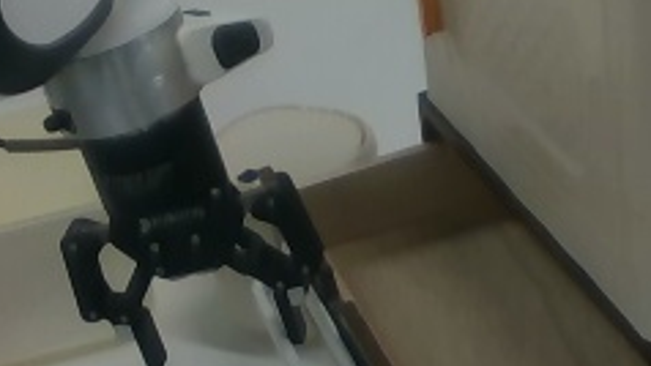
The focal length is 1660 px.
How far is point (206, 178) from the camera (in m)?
0.937
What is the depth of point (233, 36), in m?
0.933
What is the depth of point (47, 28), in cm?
81.0
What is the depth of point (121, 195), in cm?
92.9
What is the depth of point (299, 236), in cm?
95.7
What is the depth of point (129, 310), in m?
0.995
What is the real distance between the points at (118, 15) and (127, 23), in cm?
0.6
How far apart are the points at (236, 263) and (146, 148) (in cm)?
9.3
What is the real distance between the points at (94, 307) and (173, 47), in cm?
18.1
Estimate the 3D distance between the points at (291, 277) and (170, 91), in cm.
14.0
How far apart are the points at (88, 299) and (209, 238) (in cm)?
9.1
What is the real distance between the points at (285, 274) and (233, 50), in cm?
13.6
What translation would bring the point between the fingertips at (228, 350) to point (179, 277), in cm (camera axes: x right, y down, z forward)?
-2.7, -4.5, -3.1
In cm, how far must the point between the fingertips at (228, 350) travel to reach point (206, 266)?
6.7
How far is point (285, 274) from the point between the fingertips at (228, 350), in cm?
7.2
